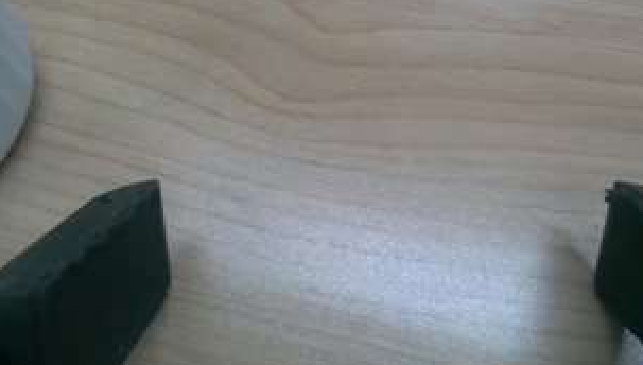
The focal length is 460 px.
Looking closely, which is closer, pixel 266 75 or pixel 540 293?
pixel 540 293

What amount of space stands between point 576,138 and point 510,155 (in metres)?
0.02

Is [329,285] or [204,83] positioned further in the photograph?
[204,83]

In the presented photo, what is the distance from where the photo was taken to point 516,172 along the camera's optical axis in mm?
111

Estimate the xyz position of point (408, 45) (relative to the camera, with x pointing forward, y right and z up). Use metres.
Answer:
(0.129, 0.025, 0.039)

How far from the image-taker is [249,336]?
0.320 ft

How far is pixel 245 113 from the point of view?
0.12m

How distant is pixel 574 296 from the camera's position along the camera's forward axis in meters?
0.10

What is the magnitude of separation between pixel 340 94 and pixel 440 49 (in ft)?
0.10

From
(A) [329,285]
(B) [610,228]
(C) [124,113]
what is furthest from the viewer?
(C) [124,113]

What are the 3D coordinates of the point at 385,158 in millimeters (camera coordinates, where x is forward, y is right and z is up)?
(114, 16, 6)

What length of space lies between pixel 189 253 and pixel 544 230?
0.08 m

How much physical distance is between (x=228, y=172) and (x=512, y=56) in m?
0.08

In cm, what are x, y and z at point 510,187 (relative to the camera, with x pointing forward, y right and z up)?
(10.9, 4.6, -0.1)

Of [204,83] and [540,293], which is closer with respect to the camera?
[540,293]

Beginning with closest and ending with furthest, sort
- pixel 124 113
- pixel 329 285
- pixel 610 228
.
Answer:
pixel 610 228 → pixel 329 285 → pixel 124 113

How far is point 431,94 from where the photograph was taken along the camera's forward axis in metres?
0.12

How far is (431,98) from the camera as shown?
121 millimetres

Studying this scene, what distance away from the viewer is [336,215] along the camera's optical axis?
4.26 inches

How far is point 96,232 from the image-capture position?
6.8 cm

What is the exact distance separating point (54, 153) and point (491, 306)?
111 millimetres

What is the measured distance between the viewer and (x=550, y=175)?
0.11 m

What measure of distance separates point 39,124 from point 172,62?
0.04m
